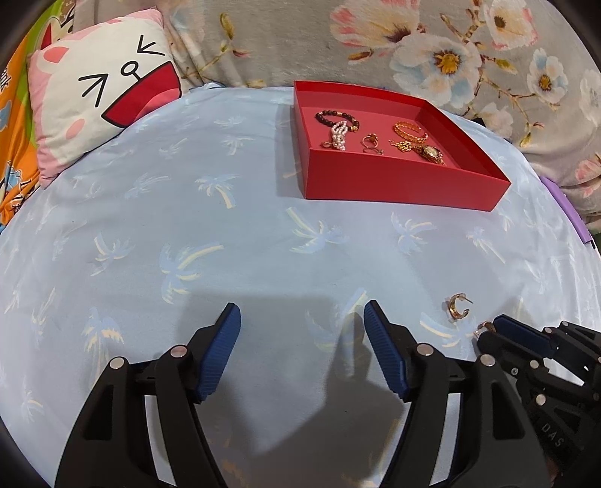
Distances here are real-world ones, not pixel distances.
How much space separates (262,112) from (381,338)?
35.6 centimetres

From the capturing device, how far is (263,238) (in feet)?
0.528

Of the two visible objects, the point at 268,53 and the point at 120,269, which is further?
the point at 268,53

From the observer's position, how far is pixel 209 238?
15.8 centimetres

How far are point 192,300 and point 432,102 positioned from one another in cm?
60.6

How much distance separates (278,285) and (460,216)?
0.650ft

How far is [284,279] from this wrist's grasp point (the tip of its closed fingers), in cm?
1.9

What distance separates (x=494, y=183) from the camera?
177 mm

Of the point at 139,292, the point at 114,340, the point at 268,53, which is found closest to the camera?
the point at 114,340

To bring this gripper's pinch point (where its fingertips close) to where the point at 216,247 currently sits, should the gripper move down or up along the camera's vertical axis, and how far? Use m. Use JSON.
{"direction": "up", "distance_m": 0.032}

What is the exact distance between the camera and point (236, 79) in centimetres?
42.6

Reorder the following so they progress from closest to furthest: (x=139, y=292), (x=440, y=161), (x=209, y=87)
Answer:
(x=139, y=292) → (x=440, y=161) → (x=209, y=87)

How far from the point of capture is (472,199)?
0.198 meters

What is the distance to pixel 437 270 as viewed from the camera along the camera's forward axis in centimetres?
15.4

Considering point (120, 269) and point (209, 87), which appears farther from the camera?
point (209, 87)

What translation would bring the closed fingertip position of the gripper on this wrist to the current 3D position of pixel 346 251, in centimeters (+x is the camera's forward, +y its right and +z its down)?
(2.9, 3.2, -3.0)

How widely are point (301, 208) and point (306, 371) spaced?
123mm

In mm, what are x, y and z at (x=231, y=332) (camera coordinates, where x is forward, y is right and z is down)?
(102, -33, 42)

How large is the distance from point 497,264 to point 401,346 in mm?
174

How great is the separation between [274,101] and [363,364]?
0.404 m

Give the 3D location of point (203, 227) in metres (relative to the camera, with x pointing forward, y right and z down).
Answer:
(0.163, -0.074, -0.012)

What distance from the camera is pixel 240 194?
192 mm

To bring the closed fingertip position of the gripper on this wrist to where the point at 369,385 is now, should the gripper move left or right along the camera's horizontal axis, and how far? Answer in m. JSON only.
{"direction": "right", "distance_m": 0.037}

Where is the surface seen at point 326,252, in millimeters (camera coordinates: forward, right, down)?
(157, 17, 6)

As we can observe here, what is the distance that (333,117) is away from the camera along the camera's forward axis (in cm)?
31.3

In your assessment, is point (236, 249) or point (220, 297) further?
point (236, 249)

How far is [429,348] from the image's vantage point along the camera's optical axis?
7.1 centimetres
